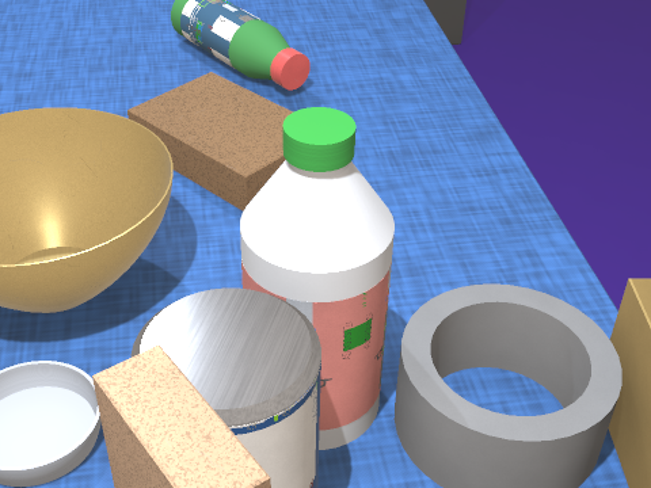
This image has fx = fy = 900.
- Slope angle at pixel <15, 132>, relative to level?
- 73 deg
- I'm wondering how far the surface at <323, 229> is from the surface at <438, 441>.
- 12 centimetres
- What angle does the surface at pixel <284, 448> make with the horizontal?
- 90 deg
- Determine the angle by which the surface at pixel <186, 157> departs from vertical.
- 0 deg
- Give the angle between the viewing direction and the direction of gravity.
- 52 deg
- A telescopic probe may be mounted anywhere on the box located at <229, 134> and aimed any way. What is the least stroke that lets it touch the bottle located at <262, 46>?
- 4 centimetres
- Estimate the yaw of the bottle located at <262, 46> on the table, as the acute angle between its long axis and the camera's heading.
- 42 deg
